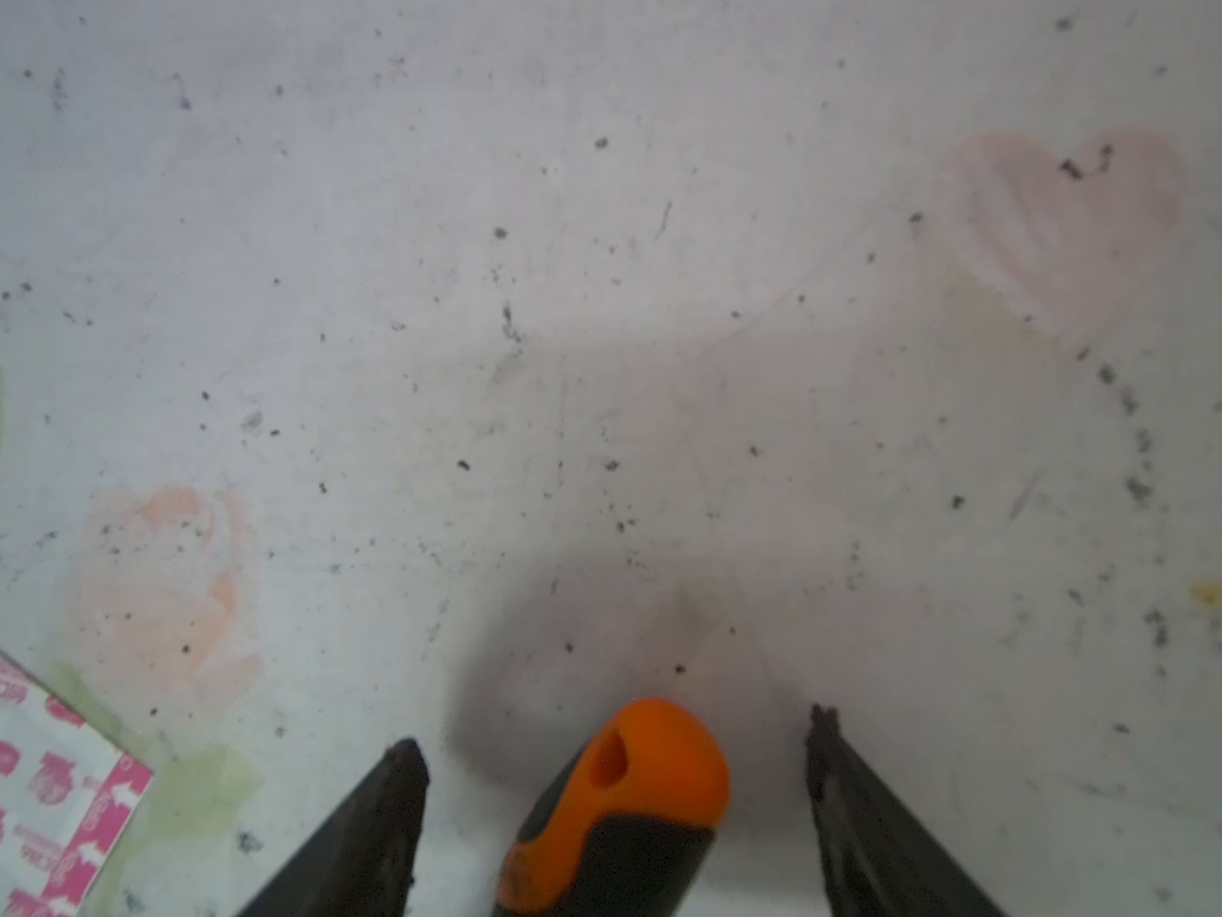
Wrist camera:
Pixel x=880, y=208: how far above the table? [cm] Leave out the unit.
0.0
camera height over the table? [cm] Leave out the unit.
9.8
